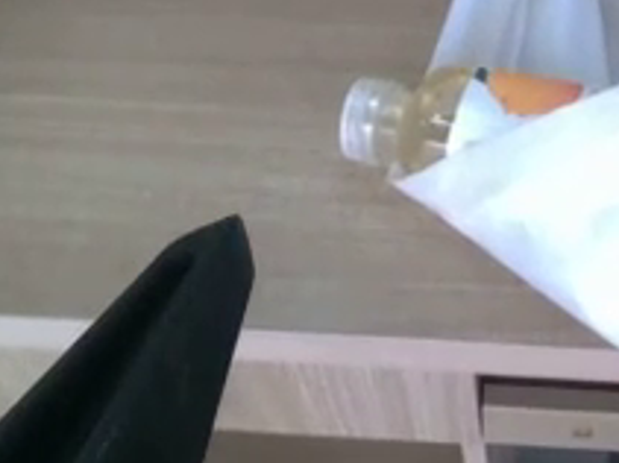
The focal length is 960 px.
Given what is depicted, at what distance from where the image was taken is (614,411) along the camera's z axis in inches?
18.69

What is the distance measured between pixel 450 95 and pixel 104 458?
1.121 ft

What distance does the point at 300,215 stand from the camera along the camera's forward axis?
464mm

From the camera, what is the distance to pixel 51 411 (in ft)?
0.330

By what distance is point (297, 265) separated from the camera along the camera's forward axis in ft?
1.465

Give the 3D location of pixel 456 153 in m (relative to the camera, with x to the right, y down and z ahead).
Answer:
(0.062, -0.032, 0.403)

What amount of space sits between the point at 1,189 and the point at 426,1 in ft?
0.777

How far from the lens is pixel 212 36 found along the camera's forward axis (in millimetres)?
548

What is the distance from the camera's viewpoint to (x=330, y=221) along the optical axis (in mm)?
459

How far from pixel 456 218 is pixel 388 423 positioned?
158mm

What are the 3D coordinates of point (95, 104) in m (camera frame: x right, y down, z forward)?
(-0.103, -0.063, 0.528)

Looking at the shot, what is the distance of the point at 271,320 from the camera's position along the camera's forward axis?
0.431 meters

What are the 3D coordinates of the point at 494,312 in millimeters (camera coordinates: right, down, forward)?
(81, 35, 415)

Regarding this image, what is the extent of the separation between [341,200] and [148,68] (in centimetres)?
13.9

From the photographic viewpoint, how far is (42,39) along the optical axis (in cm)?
56.3

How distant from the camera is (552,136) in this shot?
36.3cm
